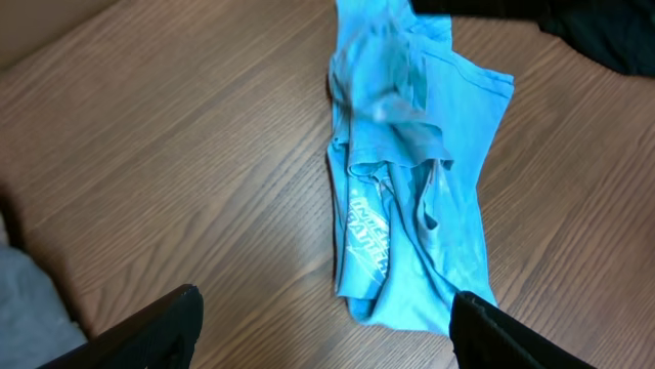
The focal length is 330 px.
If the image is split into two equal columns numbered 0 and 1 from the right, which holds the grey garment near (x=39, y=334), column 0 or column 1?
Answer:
column 1
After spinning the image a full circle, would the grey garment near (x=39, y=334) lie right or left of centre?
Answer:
left
